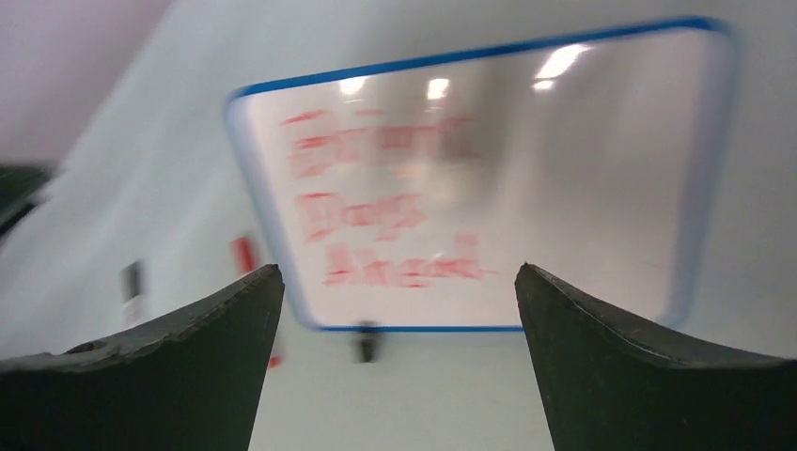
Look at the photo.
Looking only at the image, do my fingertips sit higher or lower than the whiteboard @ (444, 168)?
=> Lower.
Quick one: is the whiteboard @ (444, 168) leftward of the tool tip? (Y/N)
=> N.
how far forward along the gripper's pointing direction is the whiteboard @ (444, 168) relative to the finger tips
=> 11.4 centimetres.
